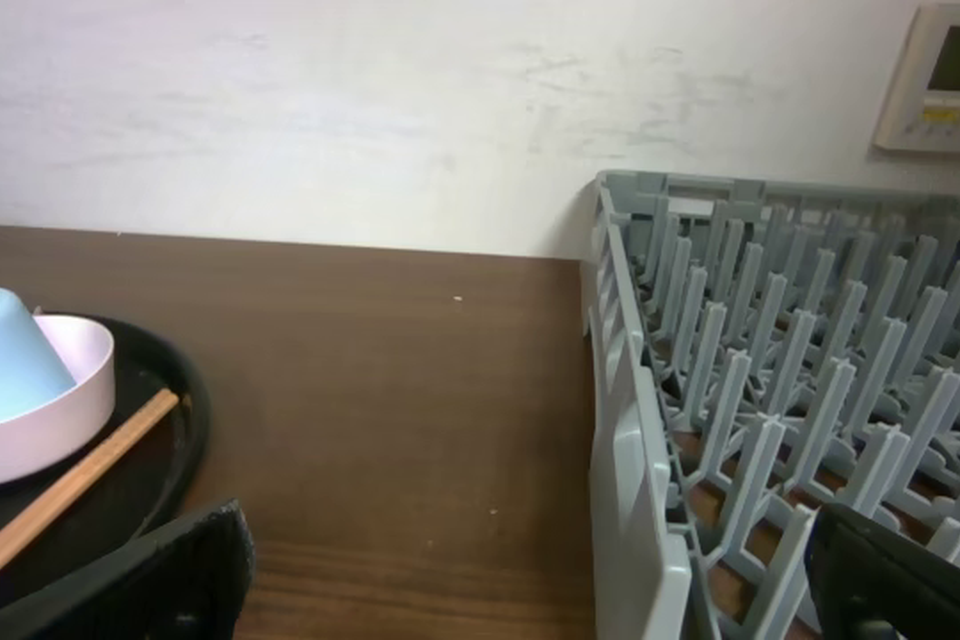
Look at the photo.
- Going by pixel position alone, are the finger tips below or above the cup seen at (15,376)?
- In the photo, the finger tips are below the cup seen at (15,376).
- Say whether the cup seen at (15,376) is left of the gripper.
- Yes.
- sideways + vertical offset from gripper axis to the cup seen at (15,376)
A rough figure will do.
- The alignment correction needed for the cup seen at (15,376) in the gripper's own frame is 27 centimeters to the left and 8 centimeters down.
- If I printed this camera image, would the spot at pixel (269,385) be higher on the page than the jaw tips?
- Yes.
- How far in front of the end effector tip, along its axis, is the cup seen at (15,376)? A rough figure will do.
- Measured along the approach axis, the fingertips are short of the cup seen at (15,376) by 19 centimeters.
